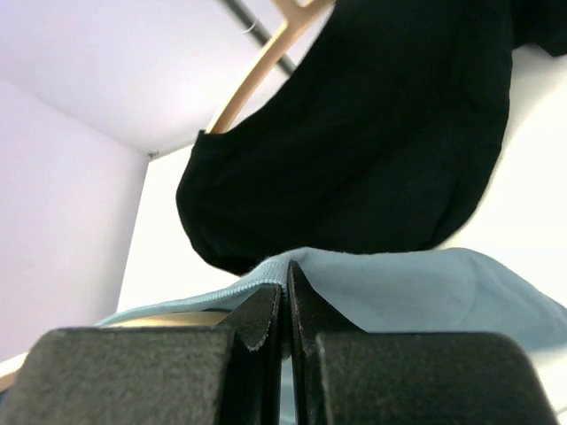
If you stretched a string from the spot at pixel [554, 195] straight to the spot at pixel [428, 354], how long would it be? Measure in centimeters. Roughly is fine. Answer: Estimated: 48 cm.
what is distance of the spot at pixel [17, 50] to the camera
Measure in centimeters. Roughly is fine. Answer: The spot at pixel [17, 50] sits about 68 cm away.
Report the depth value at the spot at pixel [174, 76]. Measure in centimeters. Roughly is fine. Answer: Roughly 72 cm.
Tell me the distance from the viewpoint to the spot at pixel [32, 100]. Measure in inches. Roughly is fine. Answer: 32 in or so.
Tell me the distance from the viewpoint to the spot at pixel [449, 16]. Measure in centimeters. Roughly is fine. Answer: Roughly 33 cm.
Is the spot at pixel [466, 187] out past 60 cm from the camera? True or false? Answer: False.
